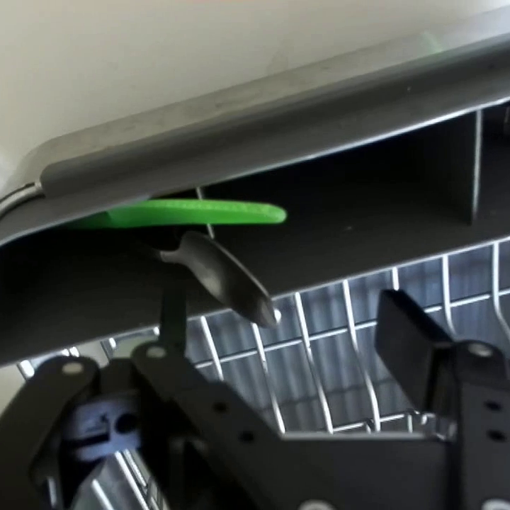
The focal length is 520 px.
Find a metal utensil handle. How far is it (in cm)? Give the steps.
Pixel: (222, 276)
Opposite edges: (179, 243), (274, 312)
Apparent size = sqrt((274 - 179)**2 + (312 - 243)**2) = 117 px
True size ~ 4.3 cm
Distance from the camera = focal length * true size / apparent size = 520 * 4.3 / 117 = 19.1 cm
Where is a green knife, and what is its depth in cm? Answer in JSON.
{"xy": [193, 213], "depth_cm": 17.8}
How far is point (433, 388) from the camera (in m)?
0.131
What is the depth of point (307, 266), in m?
0.196
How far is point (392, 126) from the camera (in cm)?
15.7
